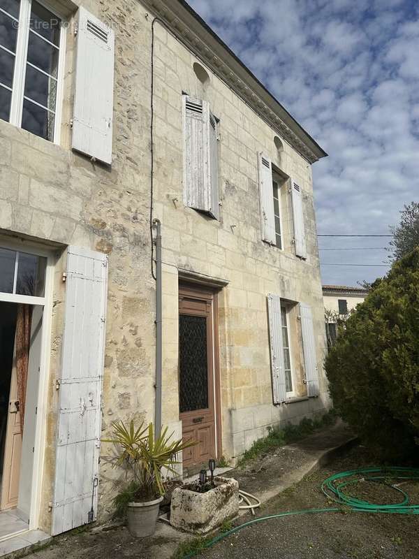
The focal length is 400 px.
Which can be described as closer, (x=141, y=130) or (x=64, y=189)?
(x=64, y=189)

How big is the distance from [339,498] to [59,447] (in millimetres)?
2770

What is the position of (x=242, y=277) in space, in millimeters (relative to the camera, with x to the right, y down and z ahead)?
(506, -37, 6102)

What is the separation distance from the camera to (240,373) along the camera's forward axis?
18.6ft

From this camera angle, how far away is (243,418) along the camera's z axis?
5.52 meters

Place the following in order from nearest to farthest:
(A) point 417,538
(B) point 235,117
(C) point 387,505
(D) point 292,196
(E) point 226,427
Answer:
(A) point 417,538 → (C) point 387,505 → (E) point 226,427 → (B) point 235,117 → (D) point 292,196

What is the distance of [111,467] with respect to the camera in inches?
142

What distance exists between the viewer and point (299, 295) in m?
7.75

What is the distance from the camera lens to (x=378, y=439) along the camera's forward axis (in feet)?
16.2

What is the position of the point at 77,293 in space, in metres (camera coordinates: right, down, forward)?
(-1.17, 0.13, 3.56)

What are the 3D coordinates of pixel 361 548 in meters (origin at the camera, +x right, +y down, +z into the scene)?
(1.16, 2.05, 3.06)

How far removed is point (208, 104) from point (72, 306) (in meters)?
3.85

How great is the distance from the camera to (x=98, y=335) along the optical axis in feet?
12.1

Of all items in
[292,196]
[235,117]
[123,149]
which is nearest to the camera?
[123,149]

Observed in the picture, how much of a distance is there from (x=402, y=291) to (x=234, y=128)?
12.5ft

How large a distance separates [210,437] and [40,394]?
2.60 metres

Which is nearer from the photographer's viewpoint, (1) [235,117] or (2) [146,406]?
(2) [146,406]

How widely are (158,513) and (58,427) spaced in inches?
46.2

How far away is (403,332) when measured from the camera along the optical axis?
14.0ft

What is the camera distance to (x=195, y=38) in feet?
19.1

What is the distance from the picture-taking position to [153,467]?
11.3 feet

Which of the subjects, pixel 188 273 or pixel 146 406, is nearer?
pixel 146 406

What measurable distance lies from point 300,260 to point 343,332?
2816mm
